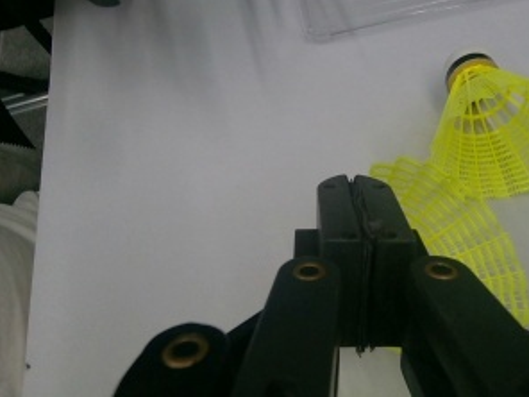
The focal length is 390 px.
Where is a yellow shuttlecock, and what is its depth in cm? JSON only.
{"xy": [513, 126], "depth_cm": 19.4}
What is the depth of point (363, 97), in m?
0.230
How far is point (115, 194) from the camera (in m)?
0.218
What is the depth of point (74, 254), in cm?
20.4
